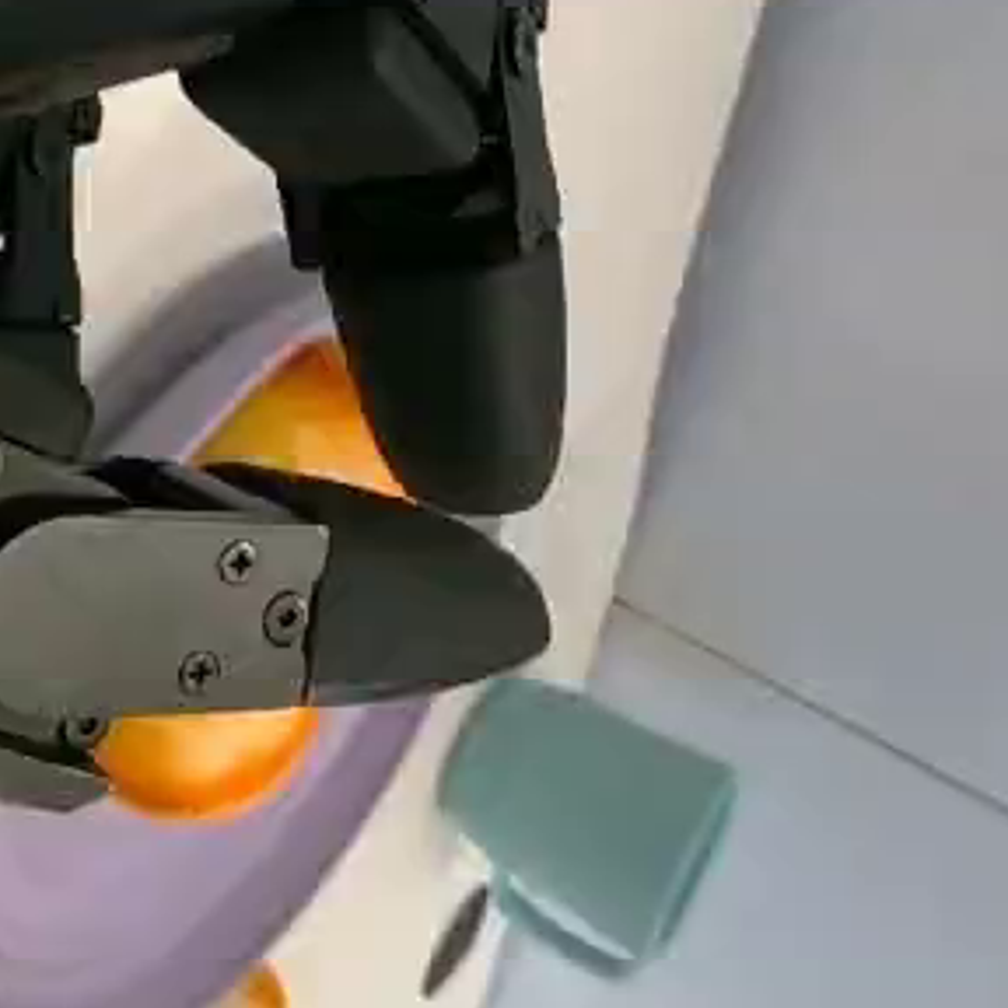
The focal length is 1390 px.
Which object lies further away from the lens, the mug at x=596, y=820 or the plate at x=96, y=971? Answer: mug
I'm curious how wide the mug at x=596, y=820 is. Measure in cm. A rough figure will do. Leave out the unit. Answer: 10
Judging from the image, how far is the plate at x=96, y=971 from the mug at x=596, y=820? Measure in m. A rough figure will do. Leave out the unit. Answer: 0.23
